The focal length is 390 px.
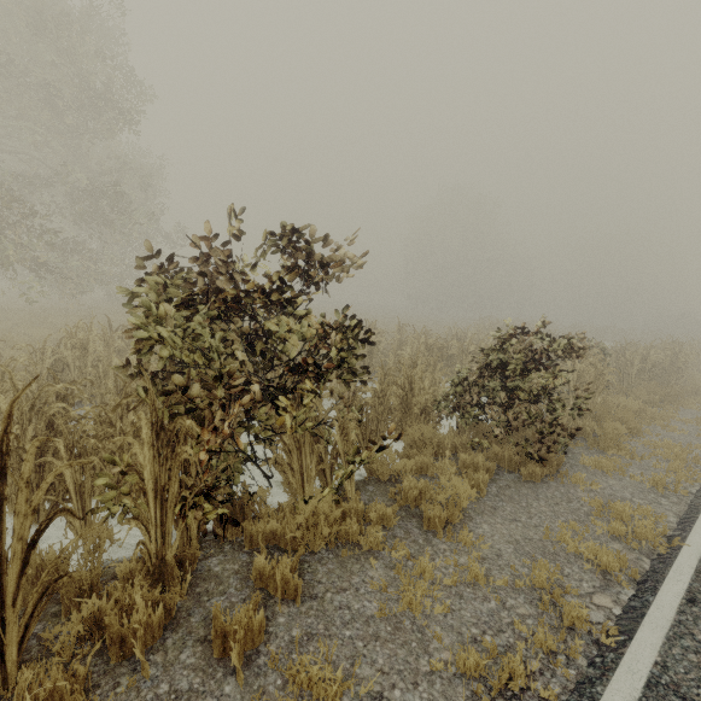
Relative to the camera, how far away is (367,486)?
581 cm

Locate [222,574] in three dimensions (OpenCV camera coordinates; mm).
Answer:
(-1248, 2179, 3710)

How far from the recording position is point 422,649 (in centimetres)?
314

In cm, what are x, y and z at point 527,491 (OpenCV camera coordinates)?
(273, 218, 603)

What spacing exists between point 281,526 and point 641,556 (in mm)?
4220

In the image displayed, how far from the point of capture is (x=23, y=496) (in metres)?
2.42

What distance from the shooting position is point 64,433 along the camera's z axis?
13.6ft

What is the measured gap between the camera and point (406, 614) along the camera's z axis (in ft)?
11.4

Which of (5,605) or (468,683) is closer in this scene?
(5,605)

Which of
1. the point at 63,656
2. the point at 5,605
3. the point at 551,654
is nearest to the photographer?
the point at 5,605

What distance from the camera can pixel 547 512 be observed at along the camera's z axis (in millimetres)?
5478

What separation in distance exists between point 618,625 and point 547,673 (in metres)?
1.02

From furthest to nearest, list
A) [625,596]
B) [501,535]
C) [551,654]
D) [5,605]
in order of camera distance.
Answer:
[501,535] > [625,596] > [551,654] > [5,605]

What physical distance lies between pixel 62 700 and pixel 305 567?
6.81 ft

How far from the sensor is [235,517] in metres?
4.57

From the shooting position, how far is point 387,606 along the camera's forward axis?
3542 millimetres

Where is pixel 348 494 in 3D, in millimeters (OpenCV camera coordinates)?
(-42, 2011, 5402)

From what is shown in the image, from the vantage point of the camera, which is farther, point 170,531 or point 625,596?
point 625,596

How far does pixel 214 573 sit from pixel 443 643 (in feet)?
7.12

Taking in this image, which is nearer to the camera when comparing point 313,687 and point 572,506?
point 313,687

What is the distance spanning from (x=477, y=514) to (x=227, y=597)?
3333 mm

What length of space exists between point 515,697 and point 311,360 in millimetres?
2998
